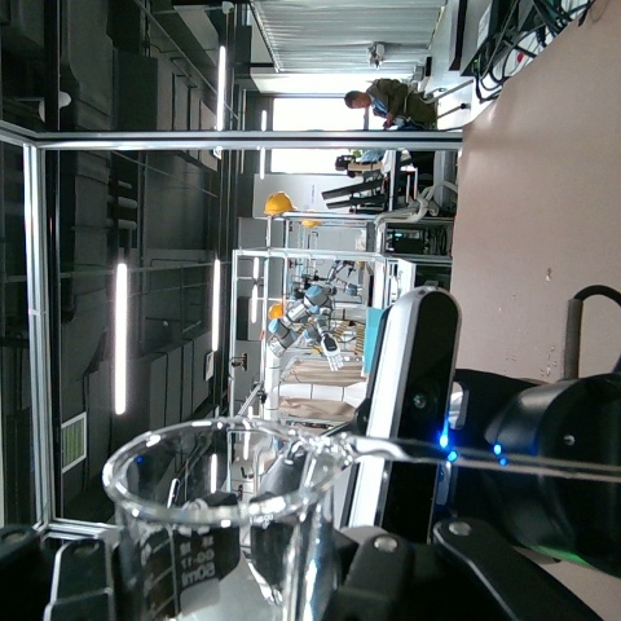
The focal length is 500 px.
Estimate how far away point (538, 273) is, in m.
0.686
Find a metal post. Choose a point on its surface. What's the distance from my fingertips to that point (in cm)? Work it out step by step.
Where the fingertips would meet: at (248, 494), depth: about 16.4 cm
Metal post: at (32, 155), depth: about 136.9 cm
Forward = object depth - fingertip depth = 136.9 - 16.4 = 120.5 cm
Right of the fingertips: about -67.3 cm
Down from the fingertips: about -49.1 cm
Straight-line distance = sqrt(forward^2 + right^2 + down^2) = sqrt(120.5^2 + (-67.3)^2 + (-49.1)^2) = 146.5 cm
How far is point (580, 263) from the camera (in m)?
0.564
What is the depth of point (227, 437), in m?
0.138
